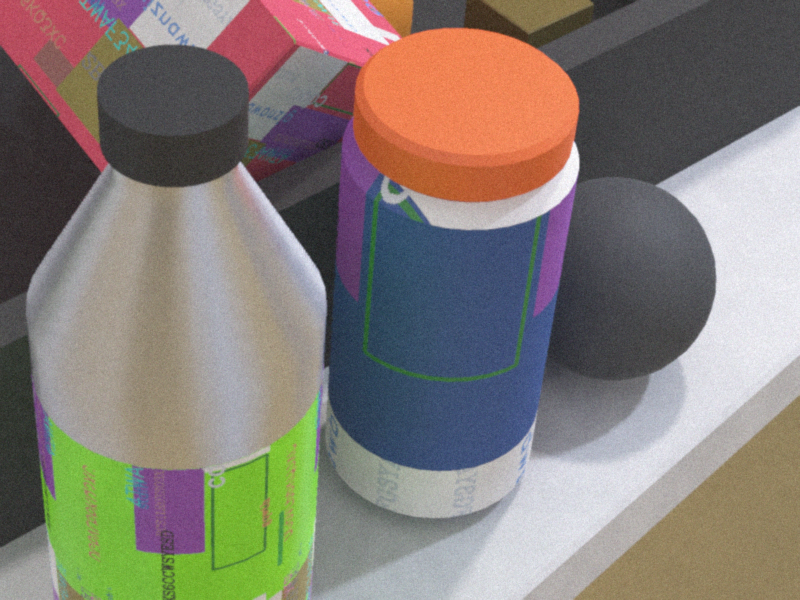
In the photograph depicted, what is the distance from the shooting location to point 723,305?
0.615m

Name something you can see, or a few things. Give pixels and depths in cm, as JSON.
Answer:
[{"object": "jar", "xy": [447, 267], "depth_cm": 46.6}]

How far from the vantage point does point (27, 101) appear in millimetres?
664

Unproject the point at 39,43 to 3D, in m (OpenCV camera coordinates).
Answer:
(-0.101, -0.072, 0.519)

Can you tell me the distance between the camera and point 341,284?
497 millimetres

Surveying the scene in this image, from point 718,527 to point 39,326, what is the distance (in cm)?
134.4

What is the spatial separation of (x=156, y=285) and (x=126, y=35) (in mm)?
150

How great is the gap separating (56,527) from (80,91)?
0.448ft

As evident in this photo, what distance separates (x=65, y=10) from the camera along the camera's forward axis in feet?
1.693

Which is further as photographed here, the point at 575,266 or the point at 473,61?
the point at 575,266

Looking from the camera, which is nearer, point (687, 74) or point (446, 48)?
point (446, 48)

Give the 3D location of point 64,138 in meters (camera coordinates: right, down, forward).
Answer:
(-0.117, -0.057, 0.650)

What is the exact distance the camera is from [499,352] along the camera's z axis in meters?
0.491

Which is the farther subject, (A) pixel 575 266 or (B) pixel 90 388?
(A) pixel 575 266

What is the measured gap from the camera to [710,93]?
0.647 m

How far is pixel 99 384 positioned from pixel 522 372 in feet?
0.499

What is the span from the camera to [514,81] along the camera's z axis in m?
0.469

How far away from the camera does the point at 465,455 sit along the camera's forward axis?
51.5 centimetres
